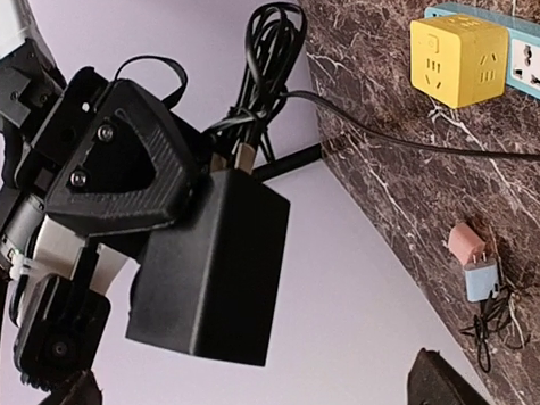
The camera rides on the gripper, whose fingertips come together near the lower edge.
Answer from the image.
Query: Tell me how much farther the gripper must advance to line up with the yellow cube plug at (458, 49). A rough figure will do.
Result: approx. 19 cm
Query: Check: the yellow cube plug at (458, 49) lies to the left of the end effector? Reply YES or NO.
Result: NO
